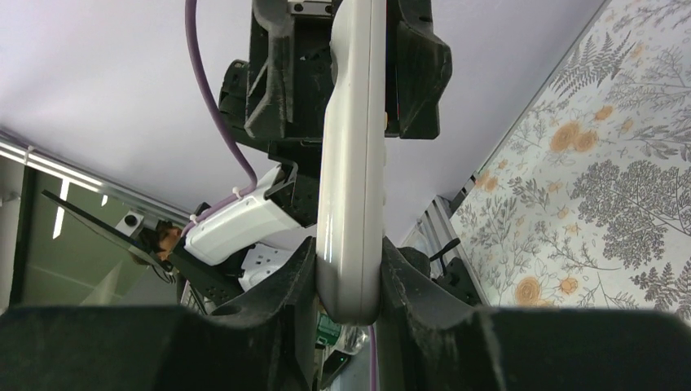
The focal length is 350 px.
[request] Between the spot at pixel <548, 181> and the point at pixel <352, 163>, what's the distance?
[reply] 0.440 meters.
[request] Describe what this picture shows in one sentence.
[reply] A tilted wrist-camera view shows dark gripper fingers around a long, glossy white object, with white and black robot arm parts, a purple cable and a surface with a plant pattern behind it.
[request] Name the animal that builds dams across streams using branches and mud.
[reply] The beaver builds dams from branches and mud.
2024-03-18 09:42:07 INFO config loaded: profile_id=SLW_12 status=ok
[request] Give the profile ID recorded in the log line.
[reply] The profile ID is SLW_12.
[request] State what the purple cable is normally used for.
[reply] A cable like that normally carries power or data between devices.
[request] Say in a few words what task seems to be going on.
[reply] Gripping a long white object
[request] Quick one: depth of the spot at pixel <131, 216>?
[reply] 0.749 meters.
